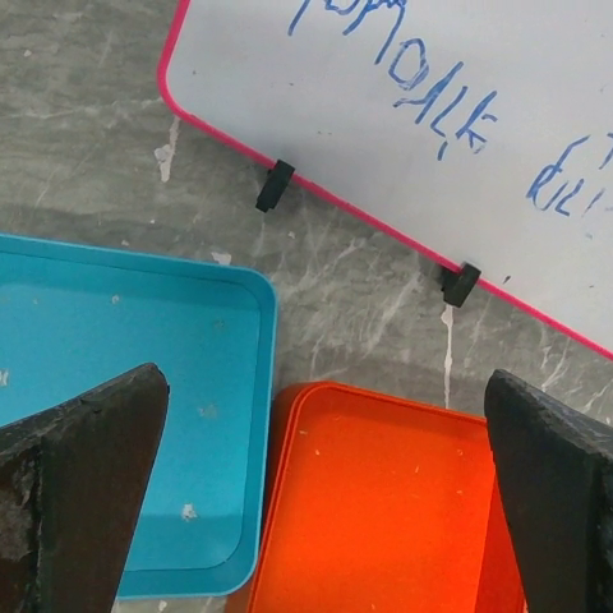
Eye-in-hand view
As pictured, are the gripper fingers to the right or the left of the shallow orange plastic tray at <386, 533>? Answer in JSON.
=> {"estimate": "left"}
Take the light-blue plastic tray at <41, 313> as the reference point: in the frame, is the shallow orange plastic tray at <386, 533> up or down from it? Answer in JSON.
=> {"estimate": "down"}
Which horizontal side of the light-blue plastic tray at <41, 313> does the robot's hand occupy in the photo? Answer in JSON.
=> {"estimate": "right"}
